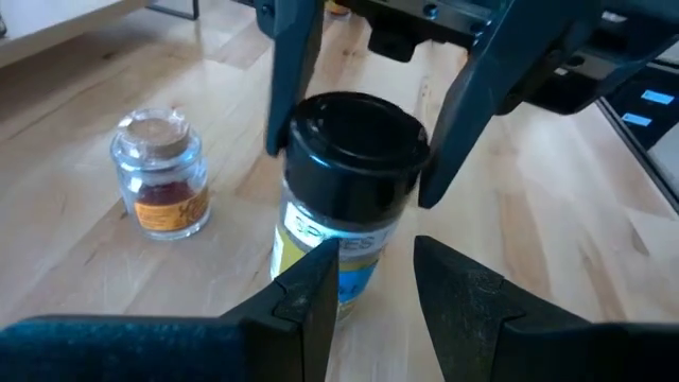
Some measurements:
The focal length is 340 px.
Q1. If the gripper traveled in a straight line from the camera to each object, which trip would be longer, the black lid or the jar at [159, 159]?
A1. the jar

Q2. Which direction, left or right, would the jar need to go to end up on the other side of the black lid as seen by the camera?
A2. right

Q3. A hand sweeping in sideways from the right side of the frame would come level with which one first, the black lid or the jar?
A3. the black lid

